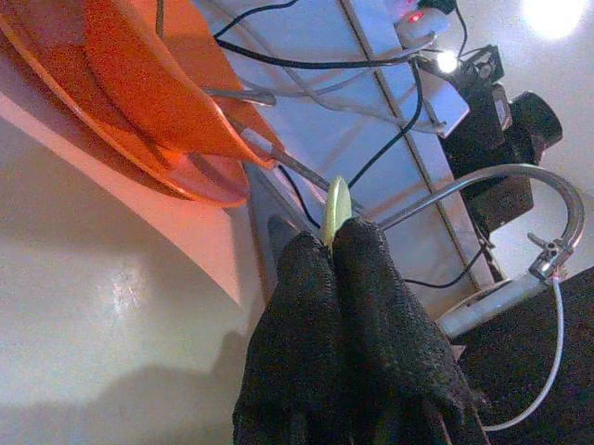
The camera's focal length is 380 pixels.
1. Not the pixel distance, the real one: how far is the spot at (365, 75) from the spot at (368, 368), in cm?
I'd say 48.5 centimeters.
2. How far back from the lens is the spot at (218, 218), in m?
Its depth is about 0.293 meters.
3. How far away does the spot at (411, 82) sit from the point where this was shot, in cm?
The spot at (411, 82) sits about 50.1 centimeters away.
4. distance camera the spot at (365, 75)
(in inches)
19.1 inches or so.
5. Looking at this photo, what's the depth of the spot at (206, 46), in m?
Roughly 0.329 meters.
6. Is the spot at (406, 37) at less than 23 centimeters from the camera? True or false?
False.
